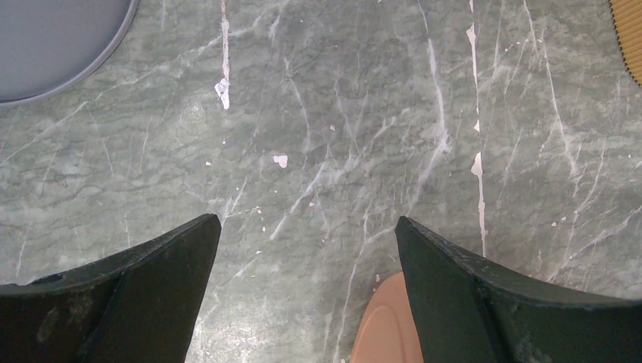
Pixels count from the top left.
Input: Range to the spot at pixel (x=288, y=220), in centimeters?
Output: It's roughly 29 centimeters from the lens.
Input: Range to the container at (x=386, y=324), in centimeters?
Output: It's roughly 27 centimeters from the lens.
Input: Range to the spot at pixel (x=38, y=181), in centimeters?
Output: It's roughly 28 centimeters from the lens.
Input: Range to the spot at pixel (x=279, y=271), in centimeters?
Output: It's roughly 29 centimeters from the lens.
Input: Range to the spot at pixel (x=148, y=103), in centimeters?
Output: It's roughly 28 centimeters from the lens.
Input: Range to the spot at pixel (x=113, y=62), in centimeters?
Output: It's roughly 28 centimeters from the lens.
